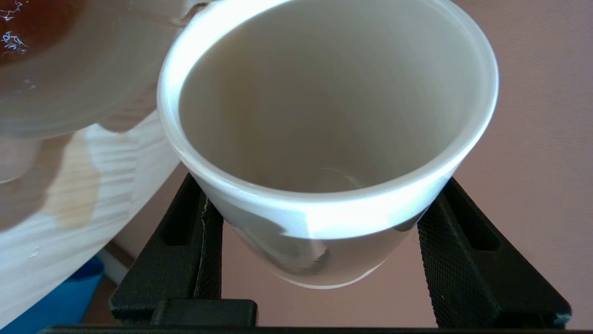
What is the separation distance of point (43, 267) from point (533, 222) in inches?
15.93

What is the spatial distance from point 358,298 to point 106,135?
1.075 feet

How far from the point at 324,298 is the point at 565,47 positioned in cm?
36.2

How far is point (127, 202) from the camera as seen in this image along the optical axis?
0.255m

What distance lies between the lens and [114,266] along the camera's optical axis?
20.63 inches

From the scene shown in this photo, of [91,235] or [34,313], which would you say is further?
[34,313]

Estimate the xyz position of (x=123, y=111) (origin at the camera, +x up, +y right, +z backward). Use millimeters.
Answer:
(41, -126, -215)

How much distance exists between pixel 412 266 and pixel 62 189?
332mm

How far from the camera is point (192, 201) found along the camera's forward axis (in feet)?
0.286

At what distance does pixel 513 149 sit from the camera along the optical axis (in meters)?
0.264

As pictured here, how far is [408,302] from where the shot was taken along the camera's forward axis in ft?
1.141

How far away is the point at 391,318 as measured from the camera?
0.363 meters

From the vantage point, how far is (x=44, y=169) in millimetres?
182

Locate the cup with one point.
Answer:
(324, 116)

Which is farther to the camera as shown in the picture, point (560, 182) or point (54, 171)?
point (560, 182)

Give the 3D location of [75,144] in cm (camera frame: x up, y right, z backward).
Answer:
(1.5, -14.4, -19.2)

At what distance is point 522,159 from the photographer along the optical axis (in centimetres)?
26.3

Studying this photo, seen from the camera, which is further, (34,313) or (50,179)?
(34,313)
